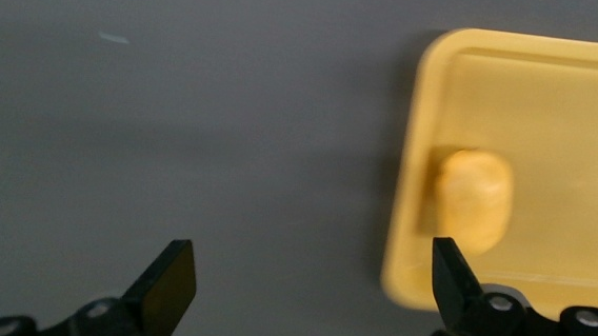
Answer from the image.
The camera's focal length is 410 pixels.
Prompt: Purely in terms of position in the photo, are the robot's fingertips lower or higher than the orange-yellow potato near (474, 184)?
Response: lower

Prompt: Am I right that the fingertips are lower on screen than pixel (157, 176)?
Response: yes

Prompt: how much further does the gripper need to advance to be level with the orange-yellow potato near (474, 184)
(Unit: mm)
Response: 157mm

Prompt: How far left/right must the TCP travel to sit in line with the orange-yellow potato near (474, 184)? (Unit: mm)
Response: 116mm to the right

